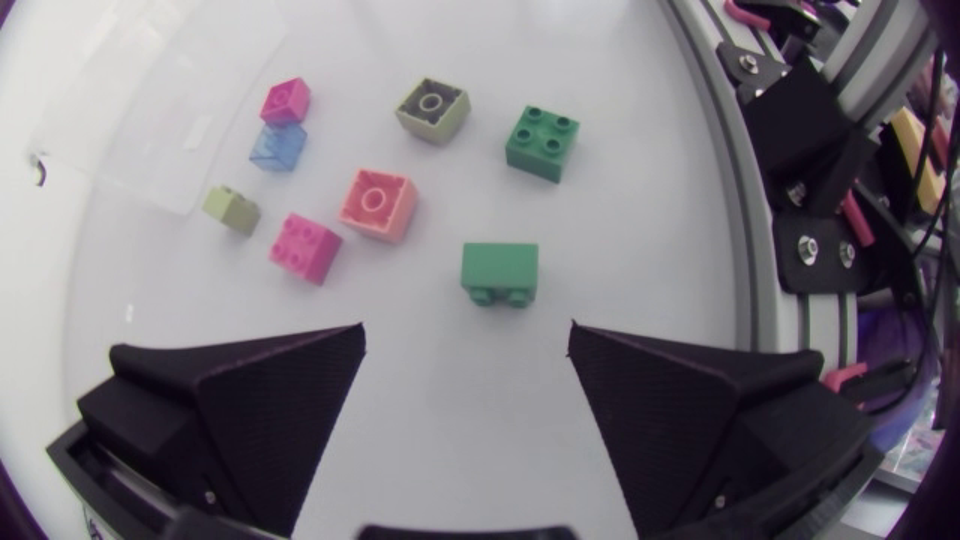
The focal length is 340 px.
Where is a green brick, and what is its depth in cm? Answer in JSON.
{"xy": [500, 270], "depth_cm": 13.9}
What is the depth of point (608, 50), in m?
0.204
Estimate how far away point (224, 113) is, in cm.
26.1
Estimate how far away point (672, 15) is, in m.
0.194
